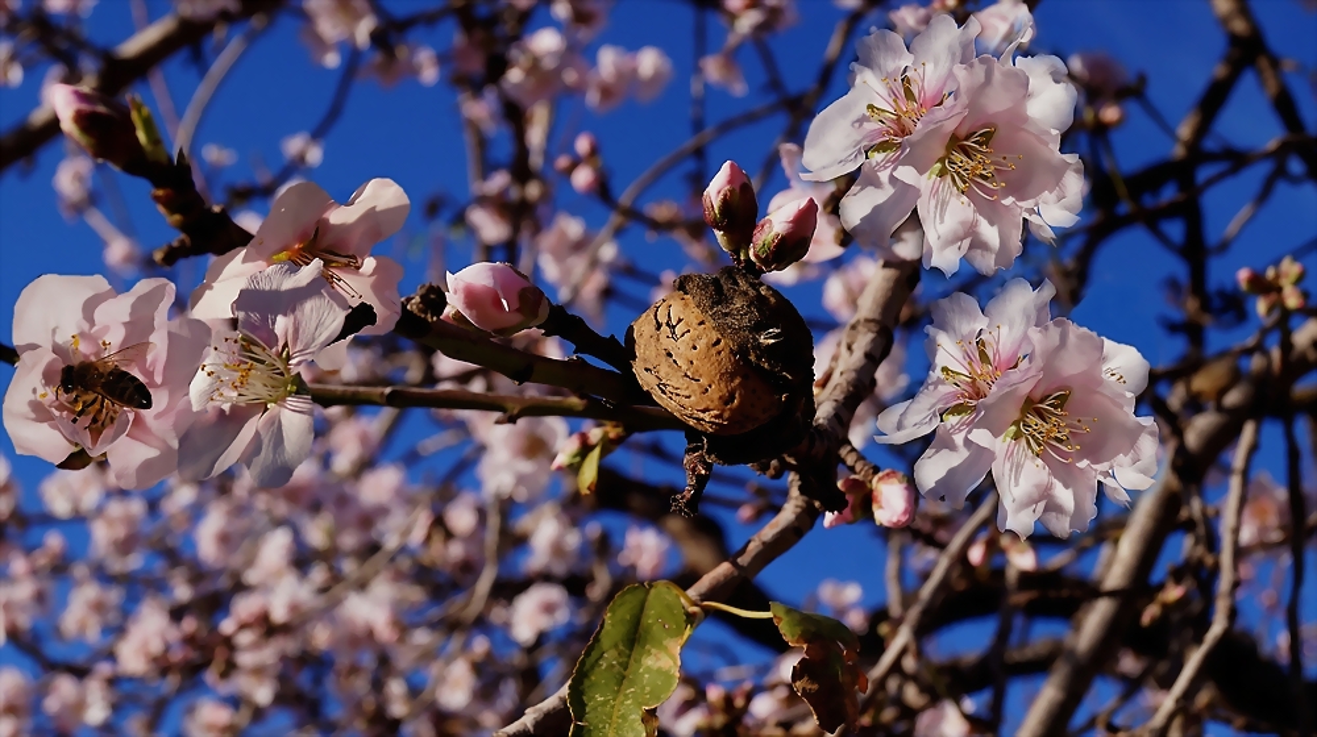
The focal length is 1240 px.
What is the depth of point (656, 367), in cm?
17.4
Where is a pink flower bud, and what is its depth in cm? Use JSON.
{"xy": [497, 298], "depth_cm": 17.9}
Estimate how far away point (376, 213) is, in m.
0.196
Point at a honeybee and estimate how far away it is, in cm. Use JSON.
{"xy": [104, 386], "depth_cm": 18.8}
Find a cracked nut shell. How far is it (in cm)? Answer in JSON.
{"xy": [721, 352], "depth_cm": 16.9}
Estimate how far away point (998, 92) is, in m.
0.194
